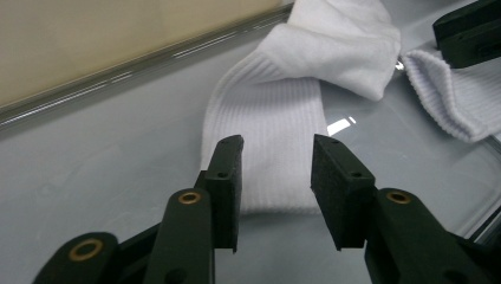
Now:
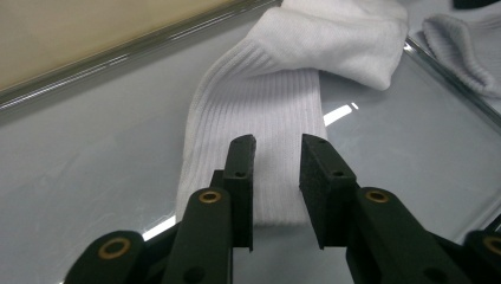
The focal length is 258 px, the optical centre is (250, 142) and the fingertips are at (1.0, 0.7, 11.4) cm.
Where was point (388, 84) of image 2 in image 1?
[381, 95]
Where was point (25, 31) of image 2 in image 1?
[56, 45]
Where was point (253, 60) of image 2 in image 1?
[262, 70]
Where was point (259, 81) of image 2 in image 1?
[266, 87]
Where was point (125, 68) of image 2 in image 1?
[139, 80]
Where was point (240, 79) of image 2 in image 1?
[250, 86]
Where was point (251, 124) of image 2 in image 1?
[260, 125]
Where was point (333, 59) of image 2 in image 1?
[332, 71]
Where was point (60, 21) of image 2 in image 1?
[87, 37]
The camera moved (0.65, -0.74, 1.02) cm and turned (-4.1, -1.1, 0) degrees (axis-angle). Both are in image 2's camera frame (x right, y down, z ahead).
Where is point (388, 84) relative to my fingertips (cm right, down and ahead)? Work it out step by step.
Match in image 1: (381, 95)
Lens distortion: small
Corrected for the turn = (381, 95) rotated by (4.1, 1.1, 0) degrees = (389, 75)
Shift in y = 75 - 84 = -9 px, too small to triangulate
Depth: about 14.5 cm
Right of the camera = (x - centre x) * depth / focal length = (388 - 250) * 14.5 / 258 = 7.8 cm
Down from the camera = (y - centre y) * depth / focal length = (84 - 142) * 14.5 / 258 = -3.3 cm
From the fingertips = (right, down, depth) - fingertips = (7.8, -3.3, 14.5) - (1.0, 0.7, 11.4) = (6.8, -4.0, 3.1) cm
Is that point where the fingertips would close? no
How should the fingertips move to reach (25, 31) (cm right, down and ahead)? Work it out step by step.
Match in image 1: (56, 45)
Lens distortion: small
Corrected for the turn = (56, 45) rotated by (4.1, 1.1, 0) degrees = (58, 25)
Shift in x = 58 - 25 = 33 px
Pixels from centre = 58 - 250 = -192 px
Depth = (focal length * move right - pixels from centre * move ahead) / shift = (258 * 0.65 - (-192) * 1.02) / 33 = (167.7 - (-195.84)) / 33 = 363.54 / 33 = 11.0 cm
Right of the camera = (x - centre x) * depth / focal length = (25 - 250) * 11.0 / 258 = -9.6 cm
Down from the camera = (y - centre y) * depth / focal length = (31 - 142) * 11.0 / 258 = -4.7 cm
From the fingertips = (right, down, depth) - fingertips = (-9.6, -4.7, 11.0) - (1.0, 0.7, 11.4) = (-10.6, -5.4, -0.4) cm
Is that point where the fingertips would close? no
